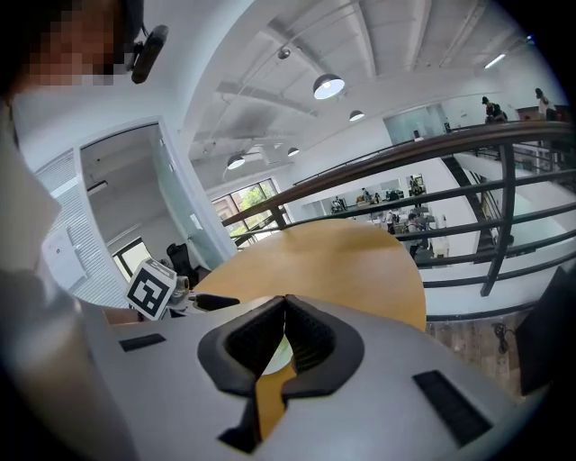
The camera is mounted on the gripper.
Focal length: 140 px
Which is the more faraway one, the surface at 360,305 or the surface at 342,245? It's the surface at 342,245.
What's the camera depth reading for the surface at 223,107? I'd estimate 2.53 meters.
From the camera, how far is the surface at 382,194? 5.83 meters or so.
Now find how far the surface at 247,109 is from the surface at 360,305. Best guess: 4.79 meters.
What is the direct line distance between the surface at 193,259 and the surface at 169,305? It's about 4.50 meters.
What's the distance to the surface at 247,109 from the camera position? Around 3.12 meters.
